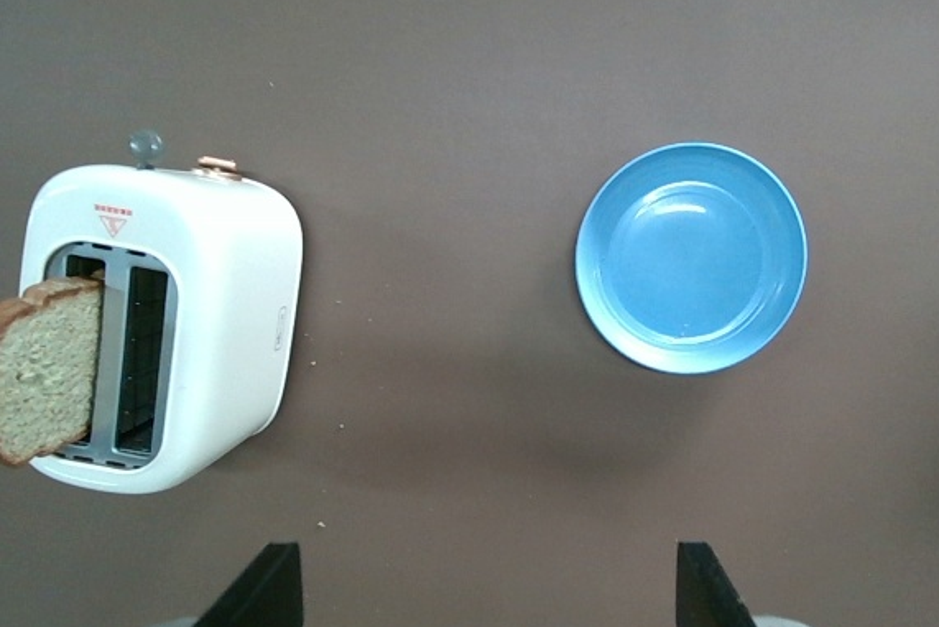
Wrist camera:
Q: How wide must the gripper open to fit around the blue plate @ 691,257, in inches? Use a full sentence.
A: The blue plate @ 691,257 is roughly 7.7 in across.
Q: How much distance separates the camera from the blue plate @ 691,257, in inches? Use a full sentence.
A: From where the picture was taken, the blue plate @ 691,257 is about 22.1 in away.
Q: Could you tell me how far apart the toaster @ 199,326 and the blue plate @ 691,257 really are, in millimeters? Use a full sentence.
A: distance from the toaster @ 199,326 to the blue plate @ 691,257 is roughly 392 mm
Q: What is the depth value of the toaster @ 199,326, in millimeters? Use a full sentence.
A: The toaster @ 199,326 appears at a camera distance of 419 mm.
